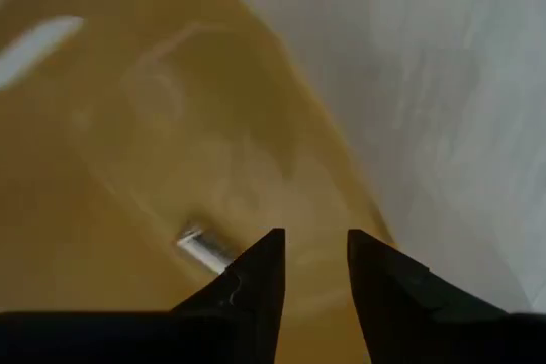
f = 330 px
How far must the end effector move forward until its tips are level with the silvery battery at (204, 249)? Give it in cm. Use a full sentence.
Along the gripper's pointing direction, the silvery battery at (204, 249) lies ahead of the fingertips by 3.4 centimeters.

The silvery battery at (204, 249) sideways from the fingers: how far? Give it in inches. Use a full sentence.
The lateral move that lines the hand up with the silvery battery at (204, 249) is 1.9 inches to the left.

